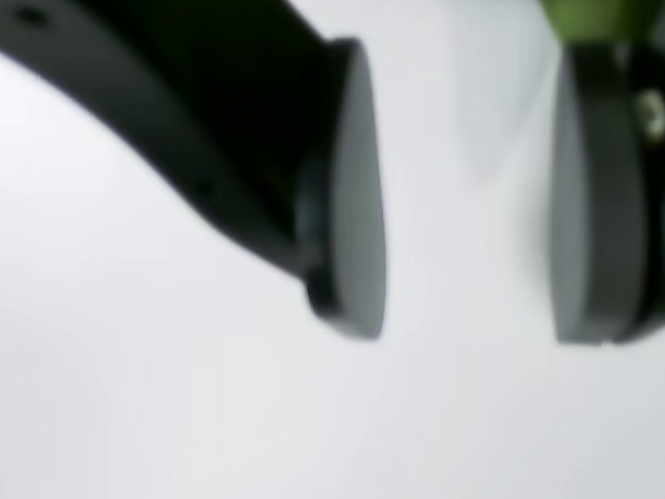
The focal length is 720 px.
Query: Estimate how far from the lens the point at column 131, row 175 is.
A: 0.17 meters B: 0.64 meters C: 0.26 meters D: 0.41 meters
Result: A
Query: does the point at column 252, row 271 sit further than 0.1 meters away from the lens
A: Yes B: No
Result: A
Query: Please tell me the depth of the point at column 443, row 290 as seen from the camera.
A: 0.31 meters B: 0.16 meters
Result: B
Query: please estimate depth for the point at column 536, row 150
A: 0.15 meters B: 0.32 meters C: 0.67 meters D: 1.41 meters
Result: A
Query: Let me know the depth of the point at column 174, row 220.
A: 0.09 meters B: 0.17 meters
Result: B
